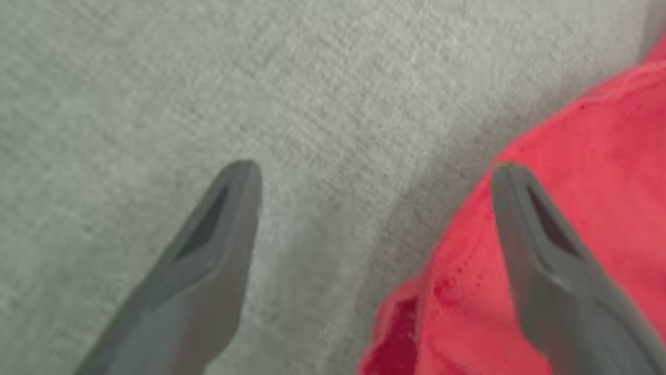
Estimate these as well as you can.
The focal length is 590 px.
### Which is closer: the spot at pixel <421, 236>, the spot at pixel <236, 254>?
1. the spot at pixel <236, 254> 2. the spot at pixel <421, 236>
1

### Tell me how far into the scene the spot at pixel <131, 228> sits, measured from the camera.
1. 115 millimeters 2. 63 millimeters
1

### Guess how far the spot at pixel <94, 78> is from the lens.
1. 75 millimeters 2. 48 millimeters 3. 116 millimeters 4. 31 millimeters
3

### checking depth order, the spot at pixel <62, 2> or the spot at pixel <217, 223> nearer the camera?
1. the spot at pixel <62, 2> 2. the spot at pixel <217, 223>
2

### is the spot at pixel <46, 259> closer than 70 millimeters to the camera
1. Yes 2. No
2

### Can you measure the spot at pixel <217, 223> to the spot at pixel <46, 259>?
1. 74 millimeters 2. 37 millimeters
2

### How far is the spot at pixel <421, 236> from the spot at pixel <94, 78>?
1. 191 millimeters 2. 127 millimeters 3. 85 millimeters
3

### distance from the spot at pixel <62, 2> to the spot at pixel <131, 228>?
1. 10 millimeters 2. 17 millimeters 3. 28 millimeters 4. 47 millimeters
4

